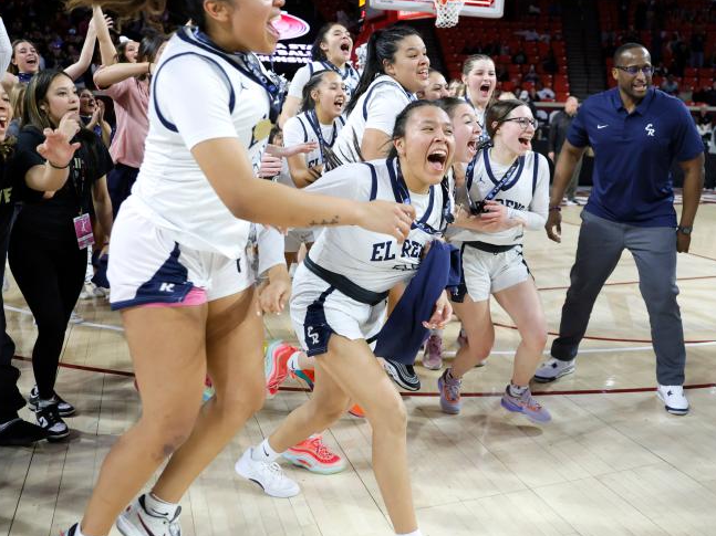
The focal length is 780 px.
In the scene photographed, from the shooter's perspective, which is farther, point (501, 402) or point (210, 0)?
point (501, 402)

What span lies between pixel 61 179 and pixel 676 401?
3.18m

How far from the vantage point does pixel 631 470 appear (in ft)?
11.1

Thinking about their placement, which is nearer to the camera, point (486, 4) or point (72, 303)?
point (72, 303)

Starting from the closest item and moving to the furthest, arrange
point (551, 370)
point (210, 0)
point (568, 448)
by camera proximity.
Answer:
point (210, 0)
point (568, 448)
point (551, 370)

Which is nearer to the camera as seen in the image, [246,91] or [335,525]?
[246,91]

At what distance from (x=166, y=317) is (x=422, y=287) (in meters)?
0.81

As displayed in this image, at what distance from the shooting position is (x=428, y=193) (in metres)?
2.90

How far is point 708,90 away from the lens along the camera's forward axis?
19236 mm

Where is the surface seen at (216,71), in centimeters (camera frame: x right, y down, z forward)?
(-35, -49, 199)

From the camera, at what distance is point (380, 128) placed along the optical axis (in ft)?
11.7

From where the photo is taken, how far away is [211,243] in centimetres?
221

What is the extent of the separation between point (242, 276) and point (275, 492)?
1205 millimetres

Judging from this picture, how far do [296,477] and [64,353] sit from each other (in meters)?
2.39

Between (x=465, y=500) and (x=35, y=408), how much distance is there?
2.09 m

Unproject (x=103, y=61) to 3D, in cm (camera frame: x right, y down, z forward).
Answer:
(-167, -136, 530)

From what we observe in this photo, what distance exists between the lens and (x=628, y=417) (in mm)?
4032

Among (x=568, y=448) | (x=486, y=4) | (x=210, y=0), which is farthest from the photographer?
(x=486, y=4)

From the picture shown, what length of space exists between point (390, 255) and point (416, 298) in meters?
0.25

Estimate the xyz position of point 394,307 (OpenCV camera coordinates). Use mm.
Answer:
(123, 133, 2612)

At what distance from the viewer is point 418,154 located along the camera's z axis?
2734mm

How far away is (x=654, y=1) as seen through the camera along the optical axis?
23228mm

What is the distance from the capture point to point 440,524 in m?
2.94
